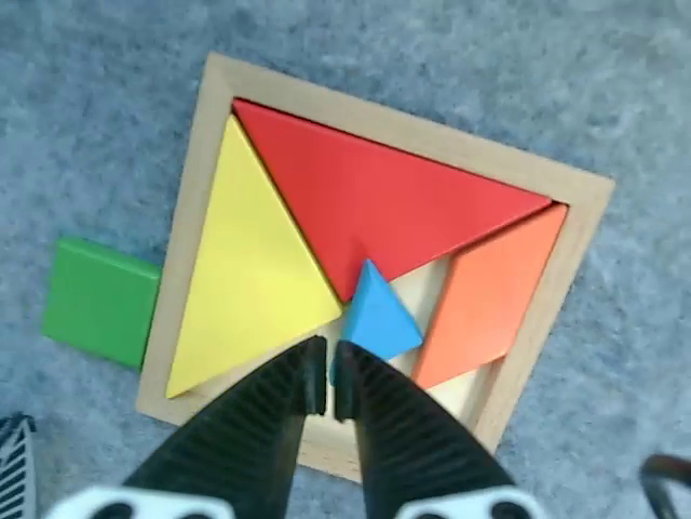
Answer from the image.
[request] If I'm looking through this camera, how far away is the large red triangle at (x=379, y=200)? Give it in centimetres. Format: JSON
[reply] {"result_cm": 14.0}
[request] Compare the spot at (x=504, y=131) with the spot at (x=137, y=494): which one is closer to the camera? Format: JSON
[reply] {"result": "spot at (x=137, y=494)"}
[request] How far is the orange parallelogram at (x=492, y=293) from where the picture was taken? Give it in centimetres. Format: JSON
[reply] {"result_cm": 14.4}
